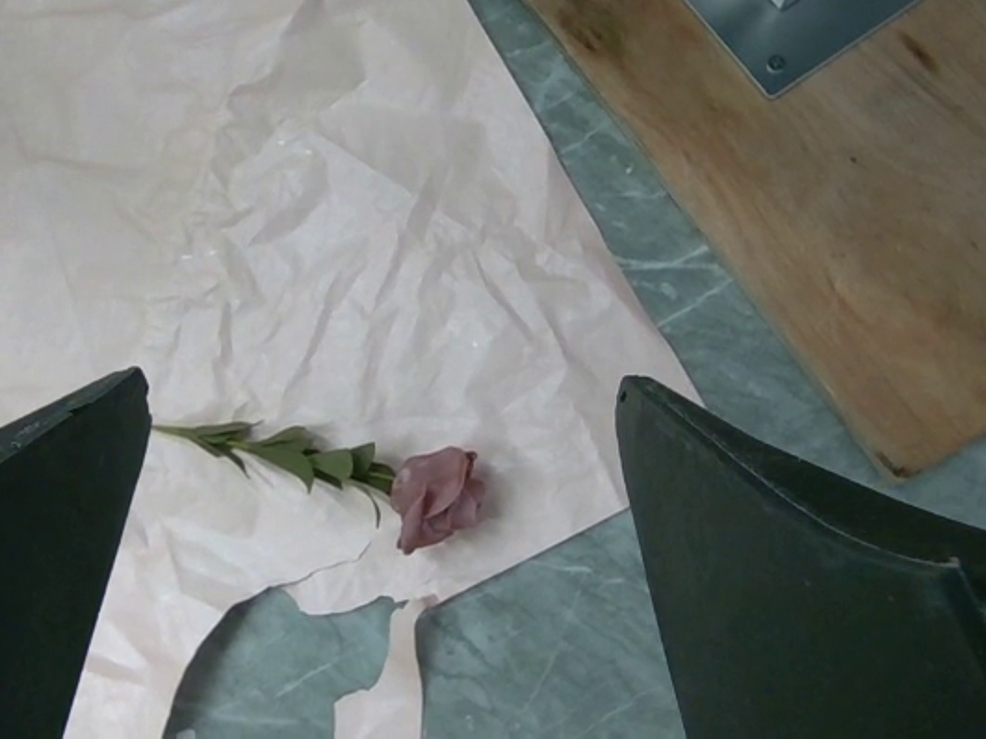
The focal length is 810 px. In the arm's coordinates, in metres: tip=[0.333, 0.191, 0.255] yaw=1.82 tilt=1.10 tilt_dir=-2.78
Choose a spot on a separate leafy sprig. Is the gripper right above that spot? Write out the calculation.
Separate leafy sprig: pixel (292, 450)
Where the gripper would land: (504, 440)
Gap right in the image ≈ -0.101 m
Gap up in the image ≈ -0.005 m
Image right, in the arm's axes = (cos(yaw), sin(yaw)) = (cos(1.82), sin(1.82)) = (-0.247, 0.969)
Image up, in the arm's axes = (-sin(yaw), cos(yaw)) = (-0.969, -0.247)
Move = gap right × image right + gap up × image up = -0.101 × (-0.247, 0.969) + (-0.005) × (-0.969, -0.247) = (0.030, -0.097) m
Goal = tip + move = (0.333, 0.191) + (0.030, -0.097) = (0.363, 0.094) m
Length of the move = √(0.030² + (-0.097)²) = 0.102 m
Lined up (within 0.02 m)? 0.102 ≥ 0.02, so no
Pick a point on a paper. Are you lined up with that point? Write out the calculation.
Paper: pixel (67, 117)
Where the gripper would land: (504, 440)
Gap right in the image ≈ -0.246 m
Gap up in the image ≈ 0.182 m
Image right, in the arm's axes = (cos(yaw), sin(yaw)) = (cos(1.82), sin(1.82)) = (-0.247, 0.969)
Image up, in the arm's axes = (-sin(yaw), cos(yaw)) = (-0.969, -0.247)
Move = gap right × image right + gap up × image up = -0.246 × (-0.247, 0.969) + 0.182 × (-0.969, -0.247) = (-0.116, -0.283) m
Goal = tip + move = (0.333, 0.191) + (-0.116, -0.283) = (0.217, -0.092) m
Length of the move = √((-0.116)² + (-0.283)²) = 0.306 m
Lined up (within 0.02 m)? 0.306 ≥ 0.02, so no
